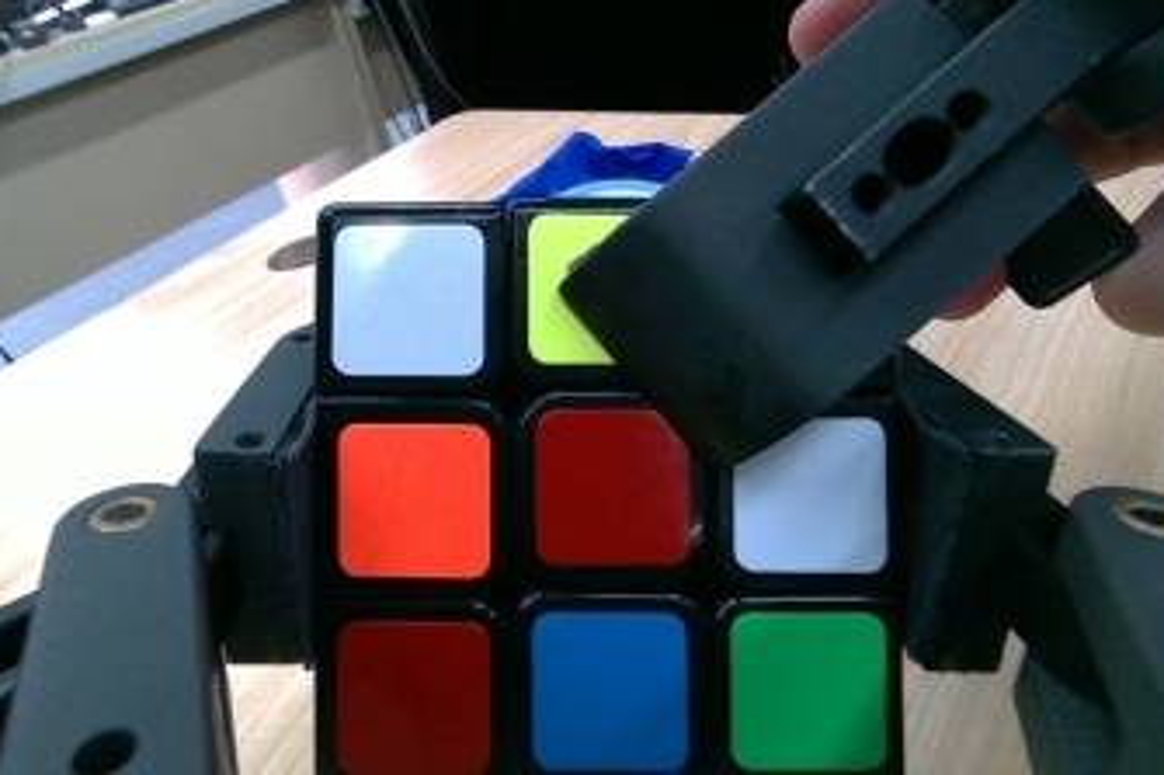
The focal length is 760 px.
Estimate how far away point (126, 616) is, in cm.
5.8
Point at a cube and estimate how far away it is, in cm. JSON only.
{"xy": [609, 516], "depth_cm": 8.1}
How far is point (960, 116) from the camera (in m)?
0.073
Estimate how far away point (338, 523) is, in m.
0.082
